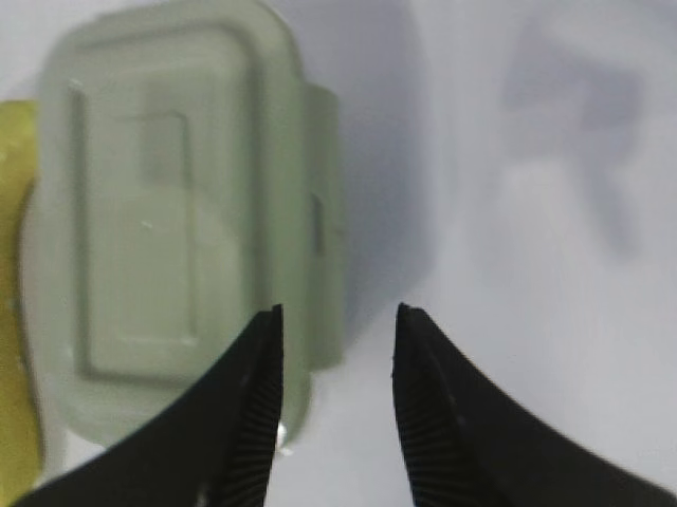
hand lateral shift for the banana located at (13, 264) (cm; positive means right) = -15.5
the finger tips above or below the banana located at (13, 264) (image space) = below
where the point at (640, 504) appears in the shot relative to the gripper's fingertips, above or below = below
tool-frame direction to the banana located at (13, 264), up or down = down
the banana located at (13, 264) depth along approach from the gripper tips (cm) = 13.1
